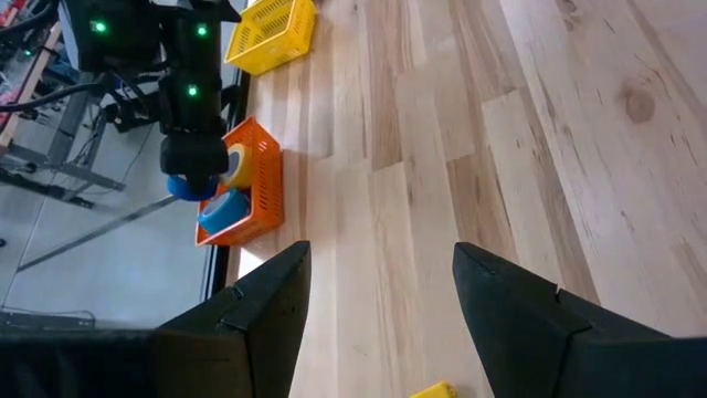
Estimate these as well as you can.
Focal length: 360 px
Prompt: Which vertical rule-of-thirds line is the yellow roll at (236, 178) farther from: right or left?
Response: Right

Prompt: To close up the packing gap between the gripper and the yellow roll at (236, 178), which direction should the yellow roll at (236, 178) be pushed, as seen from the camera, right or left?
Response: Right

